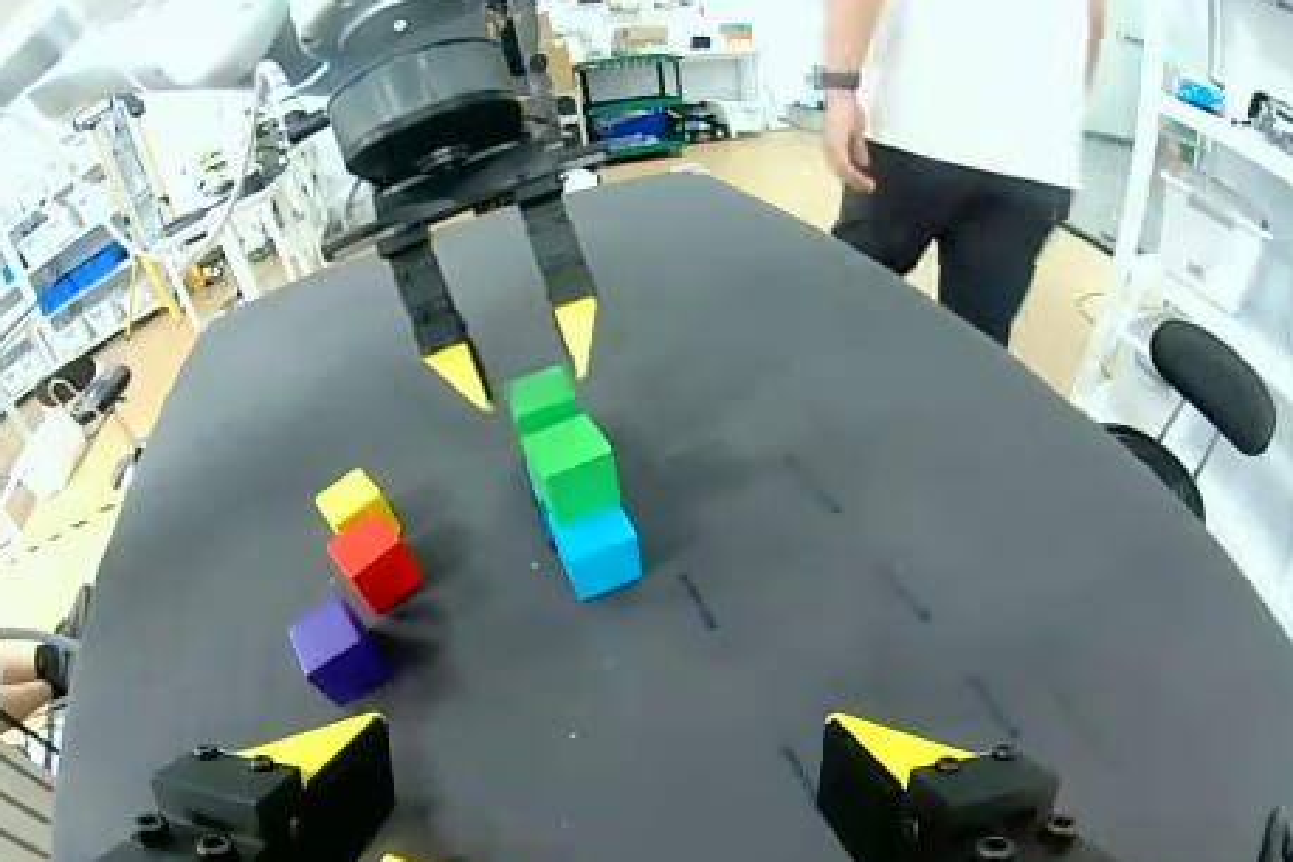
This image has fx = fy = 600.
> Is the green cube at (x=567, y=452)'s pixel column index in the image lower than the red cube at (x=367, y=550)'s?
no
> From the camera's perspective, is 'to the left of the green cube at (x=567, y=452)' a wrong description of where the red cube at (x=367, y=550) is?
no
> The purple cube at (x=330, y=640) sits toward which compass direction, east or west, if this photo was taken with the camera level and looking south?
east
